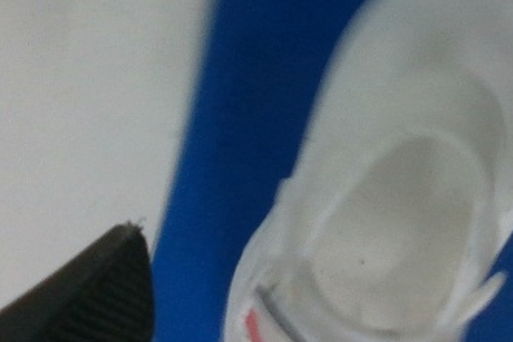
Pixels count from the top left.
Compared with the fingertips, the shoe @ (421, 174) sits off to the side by 1.8 cm right.
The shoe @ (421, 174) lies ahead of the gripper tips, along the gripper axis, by 4.8 cm.
